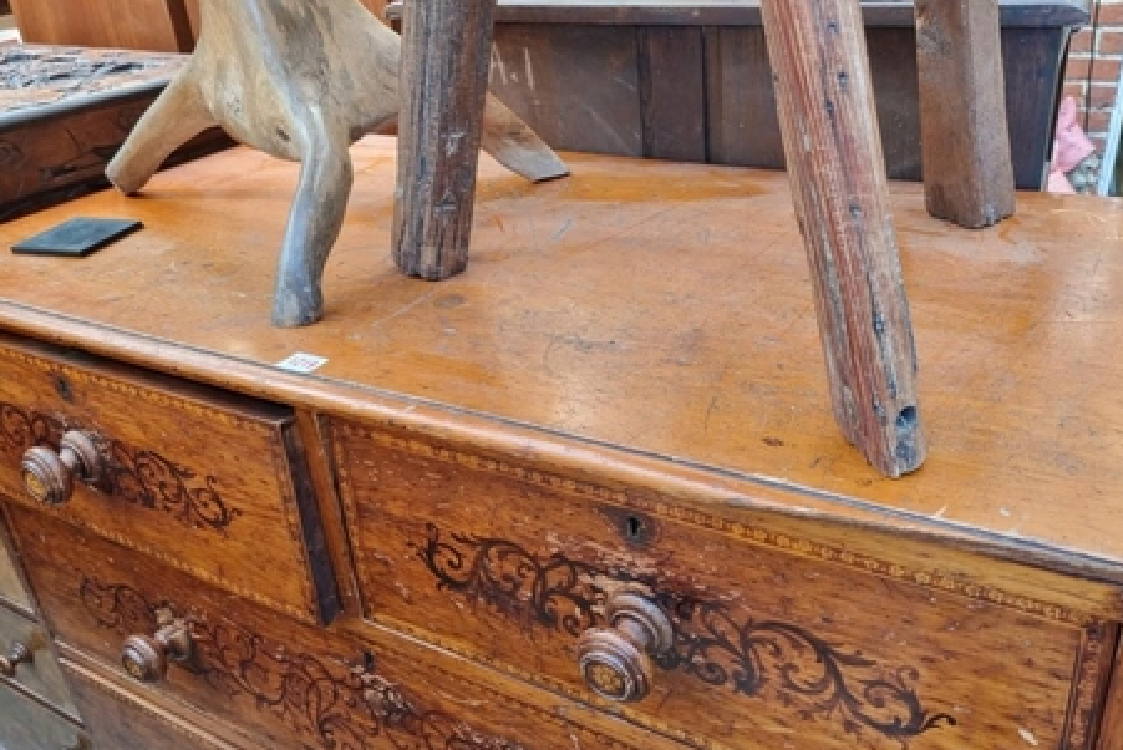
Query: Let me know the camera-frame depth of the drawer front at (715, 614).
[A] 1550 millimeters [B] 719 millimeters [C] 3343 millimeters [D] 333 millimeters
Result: [B] 719 millimeters
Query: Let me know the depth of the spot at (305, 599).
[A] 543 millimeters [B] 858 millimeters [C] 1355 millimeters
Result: [B] 858 millimeters
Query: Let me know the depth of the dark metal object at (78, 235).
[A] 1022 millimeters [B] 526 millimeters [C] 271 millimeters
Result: [A] 1022 millimeters
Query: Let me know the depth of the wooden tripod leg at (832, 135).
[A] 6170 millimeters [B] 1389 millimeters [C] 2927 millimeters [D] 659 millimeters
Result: [D] 659 millimeters
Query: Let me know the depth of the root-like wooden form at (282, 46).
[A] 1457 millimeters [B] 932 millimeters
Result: [B] 932 millimeters
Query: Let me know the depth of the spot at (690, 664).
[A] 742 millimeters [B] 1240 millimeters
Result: [A] 742 millimeters
